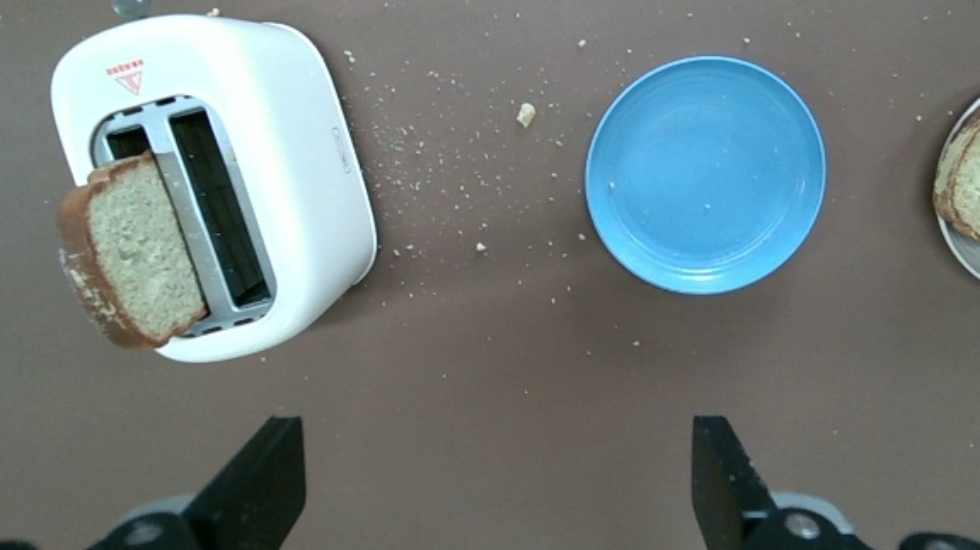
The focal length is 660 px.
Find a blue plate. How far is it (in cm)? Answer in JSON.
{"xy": [704, 164], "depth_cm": 55.7}
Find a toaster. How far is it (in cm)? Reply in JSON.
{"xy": [232, 101], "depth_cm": 40.2}
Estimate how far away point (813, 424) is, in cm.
59.9
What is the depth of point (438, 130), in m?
0.561
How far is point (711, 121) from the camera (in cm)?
55.0
